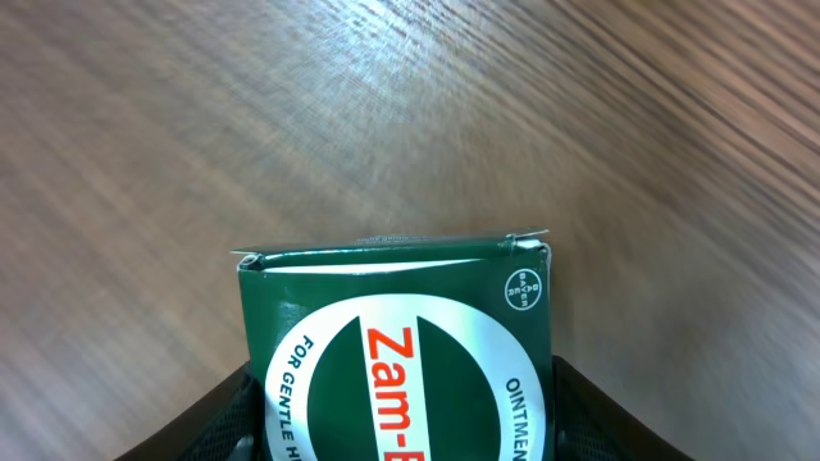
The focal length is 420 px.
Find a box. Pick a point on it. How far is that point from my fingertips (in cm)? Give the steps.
Where the fingertips would meet: pixel (406, 378), depth ≈ 9.5 cm
Box: pixel (397, 322), depth ≈ 7.3 cm
Ahead = object depth - fingertip depth = 7.3 - 9.5 = -2.2 cm
Right of the fingertips ≈ -0.1 cm
Down from the fingertips ≈ -1.8 cm
Straight-line distance = sqrt(ahead^2 + right^2 + down^2) = sqrt((-2.2)^2 + (-0.1)^2 + (-1.8)^2) = 2.8 cm
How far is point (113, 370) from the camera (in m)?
0.149
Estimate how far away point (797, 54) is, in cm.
9.4
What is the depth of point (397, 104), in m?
0.113
